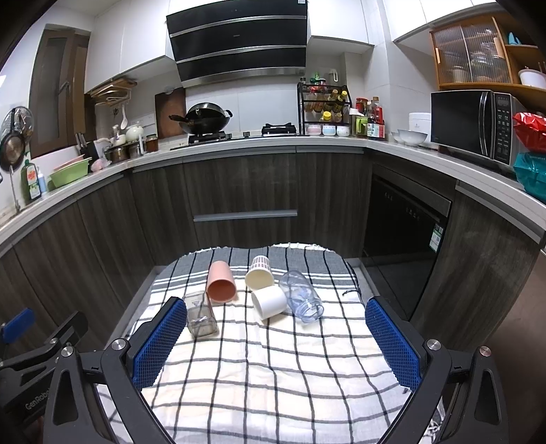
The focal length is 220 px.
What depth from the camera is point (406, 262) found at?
733mm

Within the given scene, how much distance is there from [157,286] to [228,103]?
137.9cm

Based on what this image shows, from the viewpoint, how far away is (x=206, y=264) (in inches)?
26.26

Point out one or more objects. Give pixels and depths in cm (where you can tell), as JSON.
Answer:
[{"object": "microwave", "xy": [471, 125]}, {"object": "pink cup", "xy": [221, 281], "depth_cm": 51.3}]

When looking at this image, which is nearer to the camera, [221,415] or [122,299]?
[221,415]

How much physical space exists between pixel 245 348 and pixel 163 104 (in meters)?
1.754

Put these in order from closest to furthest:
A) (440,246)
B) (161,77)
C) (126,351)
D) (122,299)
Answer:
1. (126,351)
2. (440,246)
3. (122,299)
4. (161,77)

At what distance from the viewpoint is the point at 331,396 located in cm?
26.8

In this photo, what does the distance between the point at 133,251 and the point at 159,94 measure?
1226 millimetres

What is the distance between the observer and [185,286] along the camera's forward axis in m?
0.568

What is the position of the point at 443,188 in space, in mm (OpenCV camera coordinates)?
(517, -114, 500)

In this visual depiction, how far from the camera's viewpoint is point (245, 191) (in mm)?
1131

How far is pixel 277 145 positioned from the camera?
102.9 cm

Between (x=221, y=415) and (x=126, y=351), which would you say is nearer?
(x=126, y=351)

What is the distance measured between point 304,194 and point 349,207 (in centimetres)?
27.2

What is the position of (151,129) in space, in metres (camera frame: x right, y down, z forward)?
(-0.996, -0.777, 1.451)

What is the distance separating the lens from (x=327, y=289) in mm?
532

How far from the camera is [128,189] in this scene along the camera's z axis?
3.534 ft
